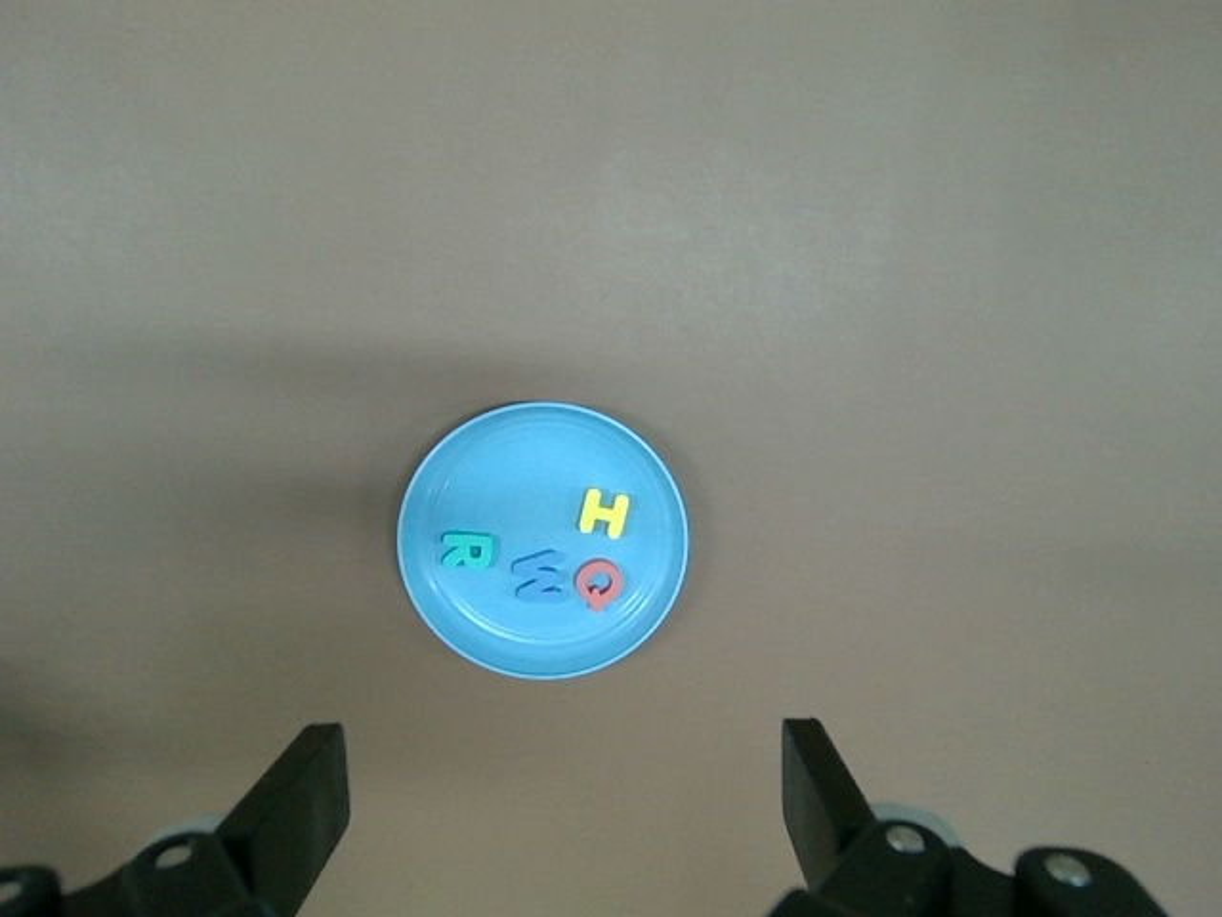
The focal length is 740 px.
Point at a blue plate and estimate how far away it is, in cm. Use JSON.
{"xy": [541, 520], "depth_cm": 51.9}
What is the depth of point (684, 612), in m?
0.54
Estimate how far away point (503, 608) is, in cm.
52.9
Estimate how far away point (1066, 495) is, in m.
0.54
